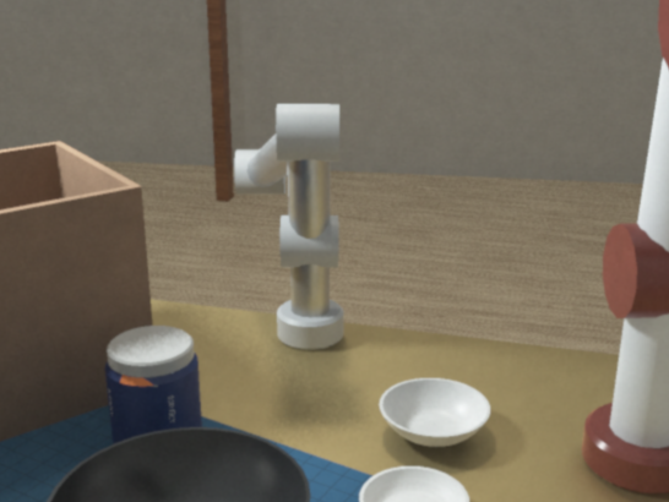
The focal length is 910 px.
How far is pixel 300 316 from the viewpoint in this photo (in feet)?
3.36

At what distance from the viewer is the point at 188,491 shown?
75.7 cm

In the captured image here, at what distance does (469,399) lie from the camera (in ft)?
2.90

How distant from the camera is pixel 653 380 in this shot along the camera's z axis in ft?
2.49

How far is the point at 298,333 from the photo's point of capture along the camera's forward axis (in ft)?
3.33

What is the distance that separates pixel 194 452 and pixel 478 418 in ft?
0.89

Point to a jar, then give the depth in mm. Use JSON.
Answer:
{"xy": [152, 382], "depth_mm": 793}

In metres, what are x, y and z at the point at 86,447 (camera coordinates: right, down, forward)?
(-0.228, 0.181, 0.843)

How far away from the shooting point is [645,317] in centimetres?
73.8

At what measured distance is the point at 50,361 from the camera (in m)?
0.86

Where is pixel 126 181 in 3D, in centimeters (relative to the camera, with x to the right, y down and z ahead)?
(-19.7, -6.6, 87.4)

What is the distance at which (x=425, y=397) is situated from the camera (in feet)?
2.96
